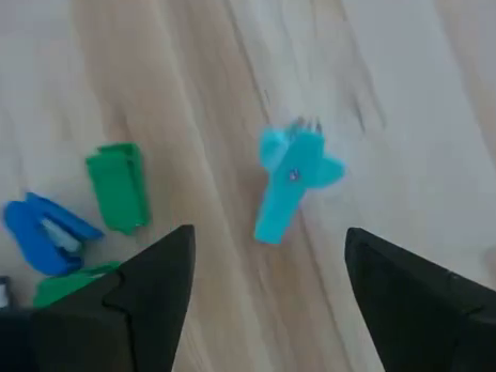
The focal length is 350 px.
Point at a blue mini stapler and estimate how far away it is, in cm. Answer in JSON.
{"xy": [49, 231], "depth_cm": 15.2}
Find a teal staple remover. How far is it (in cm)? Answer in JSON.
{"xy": [304, 169], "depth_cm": 13.0}
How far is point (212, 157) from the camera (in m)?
0.168
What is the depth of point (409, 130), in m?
0.168
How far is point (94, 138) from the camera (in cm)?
16.9
